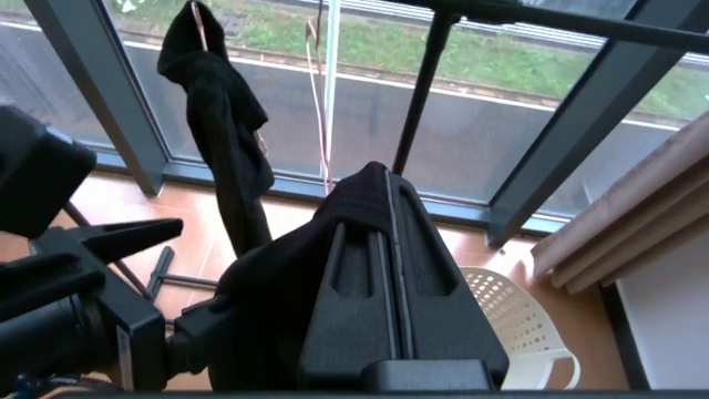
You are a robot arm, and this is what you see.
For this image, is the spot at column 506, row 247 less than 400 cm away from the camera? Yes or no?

yes

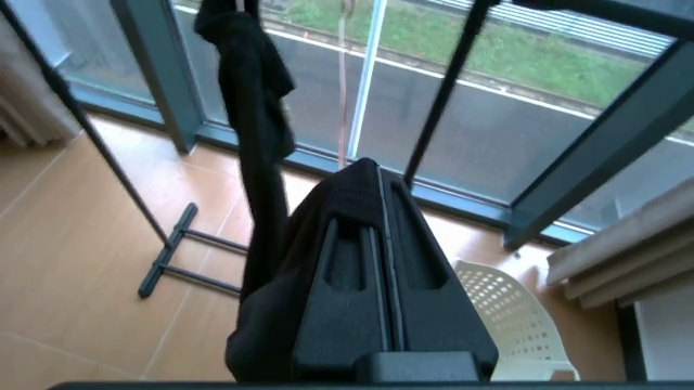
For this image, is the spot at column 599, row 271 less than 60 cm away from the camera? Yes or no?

no

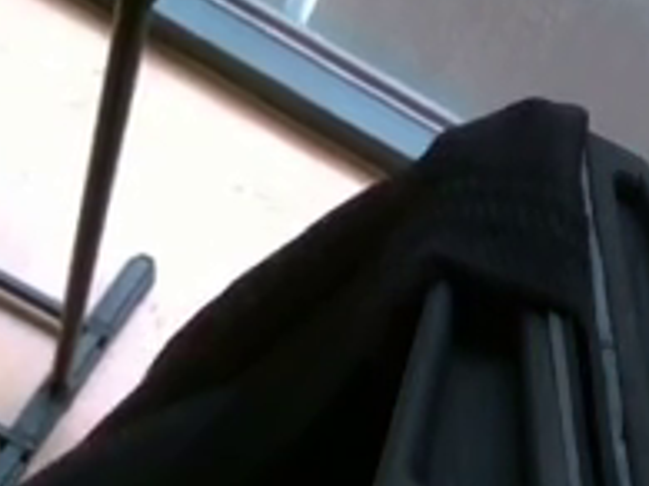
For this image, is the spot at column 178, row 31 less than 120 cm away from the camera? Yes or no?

no

